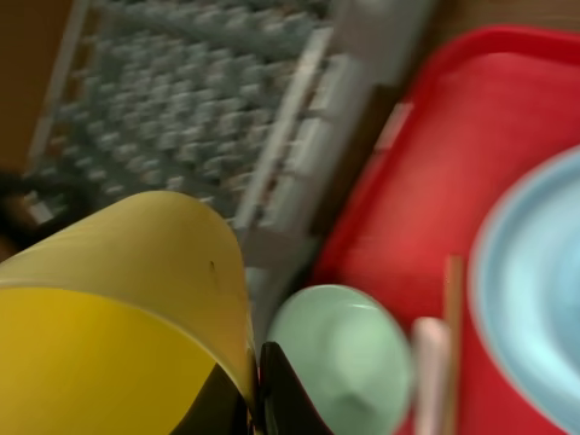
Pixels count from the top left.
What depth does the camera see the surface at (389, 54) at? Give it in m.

about 0.335 m

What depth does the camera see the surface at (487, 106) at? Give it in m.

about 0.304 m

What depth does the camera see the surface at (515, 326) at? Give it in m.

about 0.274 m

